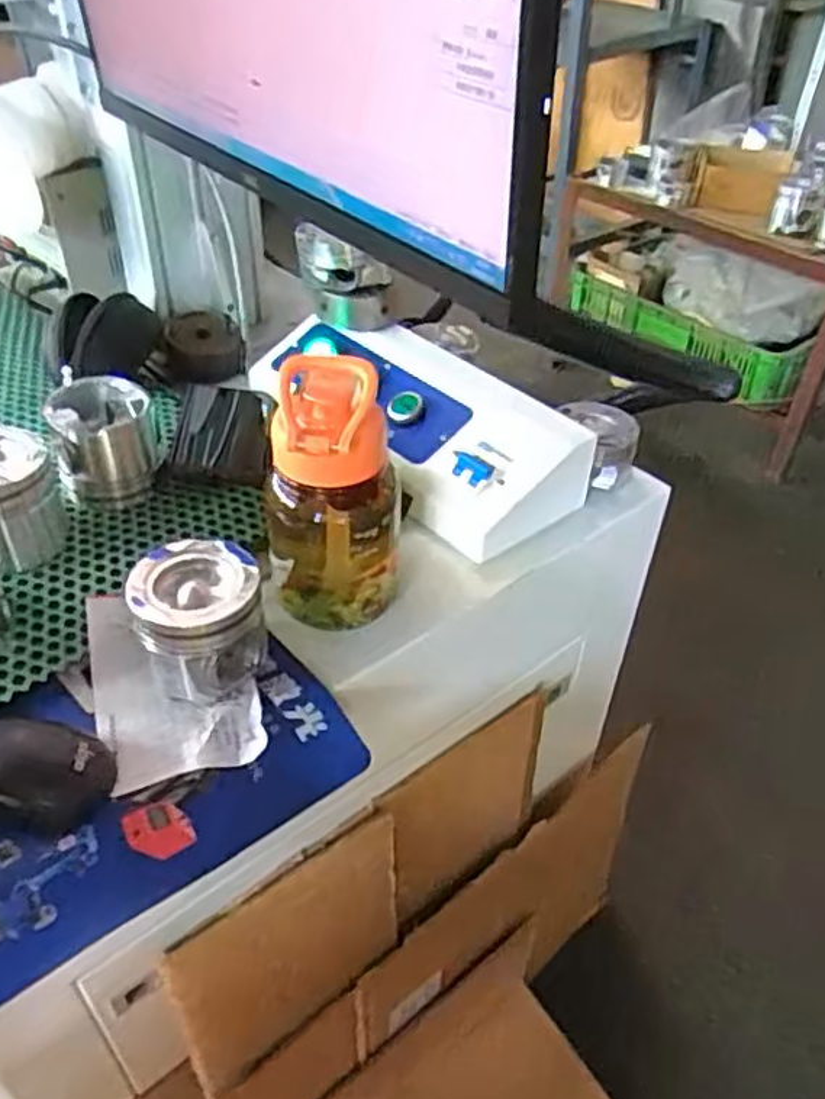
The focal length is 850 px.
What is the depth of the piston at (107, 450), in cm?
65.2
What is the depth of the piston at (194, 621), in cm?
53.6
